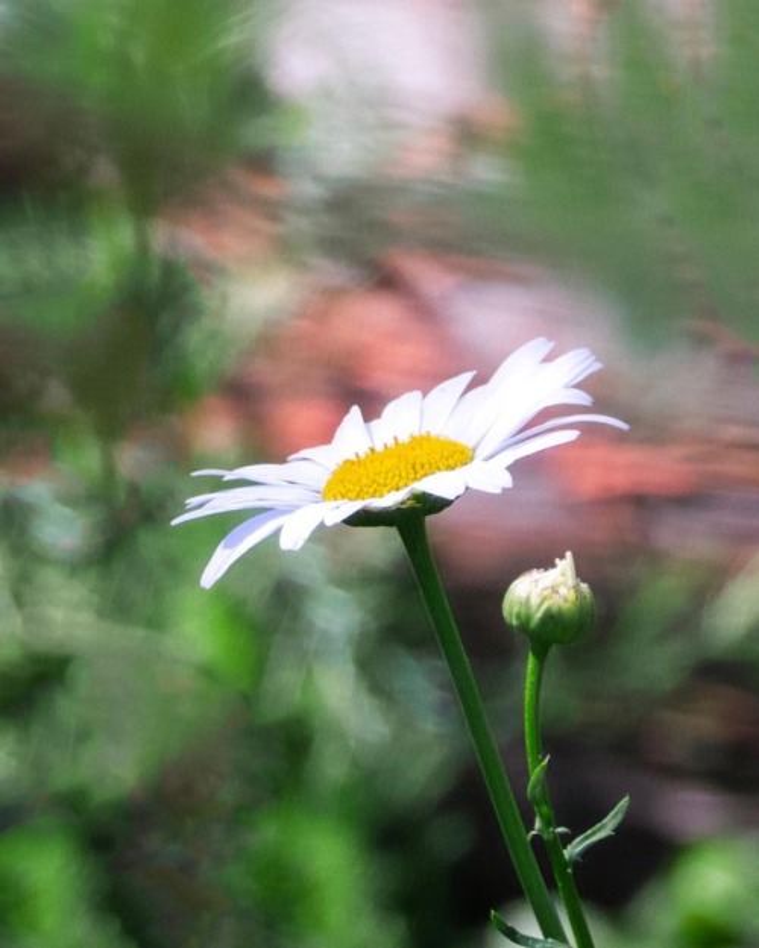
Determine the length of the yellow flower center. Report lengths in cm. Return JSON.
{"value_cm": 2.4}

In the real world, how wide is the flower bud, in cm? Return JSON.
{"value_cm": 1.4}

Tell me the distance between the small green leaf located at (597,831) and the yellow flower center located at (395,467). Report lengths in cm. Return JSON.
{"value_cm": 6.5}

